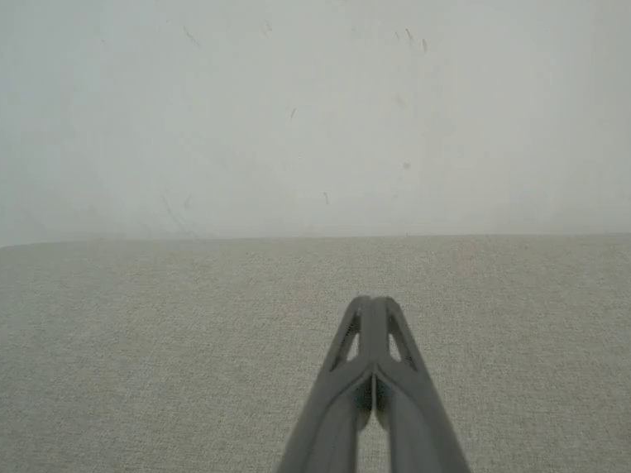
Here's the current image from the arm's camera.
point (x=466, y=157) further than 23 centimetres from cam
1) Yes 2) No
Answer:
1
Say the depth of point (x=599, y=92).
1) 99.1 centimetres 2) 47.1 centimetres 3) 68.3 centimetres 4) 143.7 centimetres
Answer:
2
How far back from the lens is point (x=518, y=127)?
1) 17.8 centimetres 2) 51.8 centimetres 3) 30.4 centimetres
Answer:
2
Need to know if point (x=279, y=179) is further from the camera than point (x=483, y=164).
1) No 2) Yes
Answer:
2
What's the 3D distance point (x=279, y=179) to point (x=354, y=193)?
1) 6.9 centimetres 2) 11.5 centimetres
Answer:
2
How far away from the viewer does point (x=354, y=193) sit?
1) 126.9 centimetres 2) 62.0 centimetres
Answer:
2
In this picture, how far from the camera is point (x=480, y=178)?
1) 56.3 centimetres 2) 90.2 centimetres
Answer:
1
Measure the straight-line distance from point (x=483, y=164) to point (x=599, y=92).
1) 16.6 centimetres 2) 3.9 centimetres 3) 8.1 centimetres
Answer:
1
